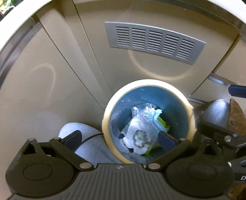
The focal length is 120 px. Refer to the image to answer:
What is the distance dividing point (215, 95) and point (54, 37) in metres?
0.539

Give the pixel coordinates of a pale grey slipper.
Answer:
(71,129)

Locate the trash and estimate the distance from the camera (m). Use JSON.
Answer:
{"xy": [144, 129], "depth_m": 0.517}

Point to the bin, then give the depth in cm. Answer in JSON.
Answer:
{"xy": [178, 111], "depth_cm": 39.6}

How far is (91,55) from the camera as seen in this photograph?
0.358 m

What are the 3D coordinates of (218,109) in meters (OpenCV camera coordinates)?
(0.328, 0.027, 0.303)

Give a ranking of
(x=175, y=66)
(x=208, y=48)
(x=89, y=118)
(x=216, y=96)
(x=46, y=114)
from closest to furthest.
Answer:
(x=208, y=48) → (x=46, y=114) → (x=175, y=66) → (x=216, y=96) → (x=89, y=118)

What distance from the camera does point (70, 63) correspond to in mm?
314

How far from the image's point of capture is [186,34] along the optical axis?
0.191 metres

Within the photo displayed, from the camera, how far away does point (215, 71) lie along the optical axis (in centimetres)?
23.9

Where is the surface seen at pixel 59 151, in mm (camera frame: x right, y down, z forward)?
(-45, 37, 69)

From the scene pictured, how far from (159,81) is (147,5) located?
0.831 ft

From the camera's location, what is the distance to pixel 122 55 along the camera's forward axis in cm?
32.4

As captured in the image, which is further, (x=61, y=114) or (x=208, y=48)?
(x=61, y=114)

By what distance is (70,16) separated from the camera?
215 mm

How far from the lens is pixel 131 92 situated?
1.260ft

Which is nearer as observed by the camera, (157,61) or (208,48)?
(208,48)

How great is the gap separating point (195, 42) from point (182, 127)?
0.284 m

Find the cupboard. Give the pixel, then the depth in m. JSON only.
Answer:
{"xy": [92, 61], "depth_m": 0.393}

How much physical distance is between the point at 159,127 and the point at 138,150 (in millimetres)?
154

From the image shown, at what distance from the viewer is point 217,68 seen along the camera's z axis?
8.87 inches
